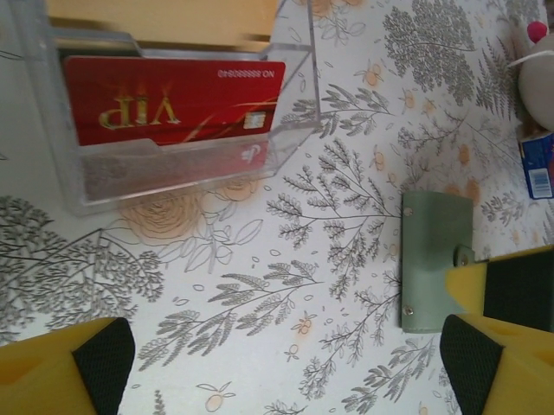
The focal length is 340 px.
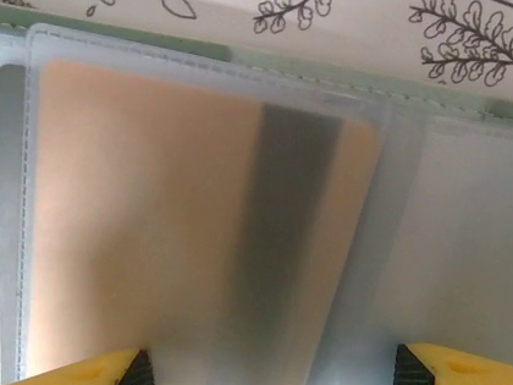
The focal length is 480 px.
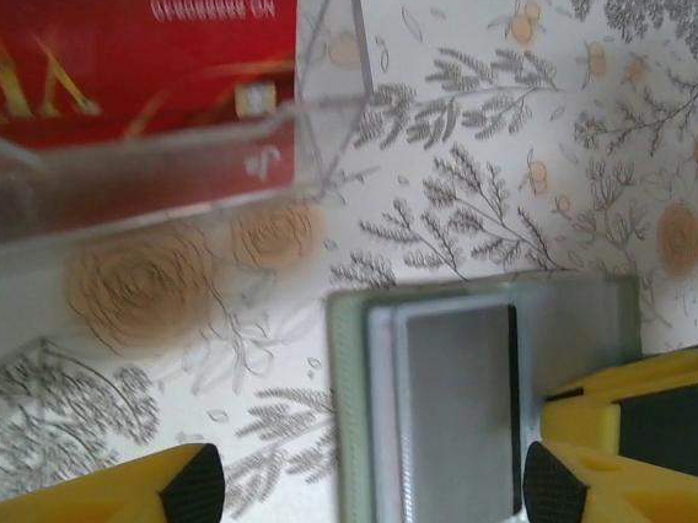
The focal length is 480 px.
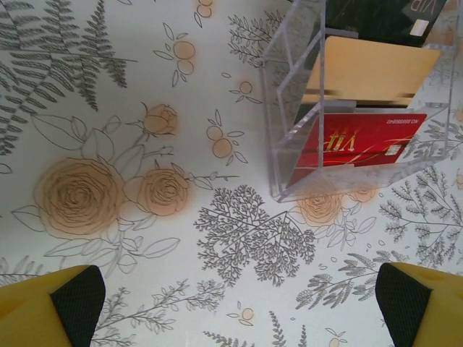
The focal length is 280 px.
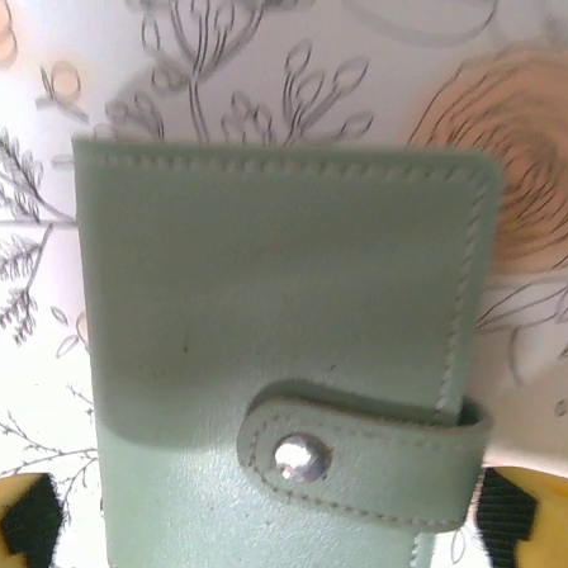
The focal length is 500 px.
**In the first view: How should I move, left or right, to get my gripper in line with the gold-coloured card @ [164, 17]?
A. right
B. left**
B.

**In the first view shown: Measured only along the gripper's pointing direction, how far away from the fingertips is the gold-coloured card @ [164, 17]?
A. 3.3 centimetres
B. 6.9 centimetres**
B.

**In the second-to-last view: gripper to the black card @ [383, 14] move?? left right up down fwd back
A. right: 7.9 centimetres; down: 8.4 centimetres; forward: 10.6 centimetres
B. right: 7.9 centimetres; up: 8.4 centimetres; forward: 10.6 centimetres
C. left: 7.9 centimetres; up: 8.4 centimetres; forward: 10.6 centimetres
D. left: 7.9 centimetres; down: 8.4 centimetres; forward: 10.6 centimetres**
B.

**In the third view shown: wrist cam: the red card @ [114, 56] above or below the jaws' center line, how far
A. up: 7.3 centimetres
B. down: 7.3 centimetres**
A.

